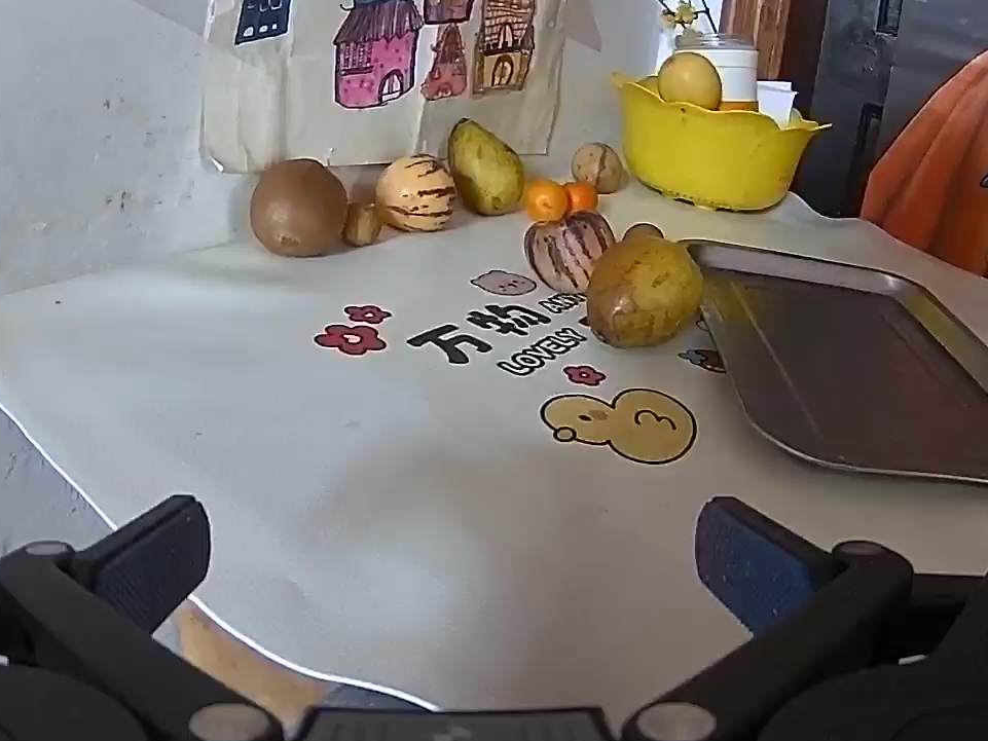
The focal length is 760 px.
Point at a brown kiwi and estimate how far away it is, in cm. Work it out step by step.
Pixel: (299, 206)
Endpoints: (250, 208), (346, 208)
Span in pixels = 346 - 250 = 96 px
Actual span ≈ 5.5 cm
Distance = focal length × actual span / span in pixels = 760 × 5.5 / 96 = 43.5 cm
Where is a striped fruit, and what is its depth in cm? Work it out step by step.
Pixel: (413, 192)
Endpoints: (376, 193), (456, 193)
Span in pixels = 456 - 376 = 80 px
Actual span ≈ 5.1 cm
Distance = focal length × actual span / span in pixels = 760 × 5.1 / 80 = 48.4 cm
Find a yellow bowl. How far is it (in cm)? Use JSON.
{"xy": [716, 159], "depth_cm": 63.1}
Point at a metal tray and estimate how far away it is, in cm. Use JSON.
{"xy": [853, 368], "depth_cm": 38.1}
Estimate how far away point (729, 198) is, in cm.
65.4
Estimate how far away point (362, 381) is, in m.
0.305
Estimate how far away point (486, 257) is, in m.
0.470
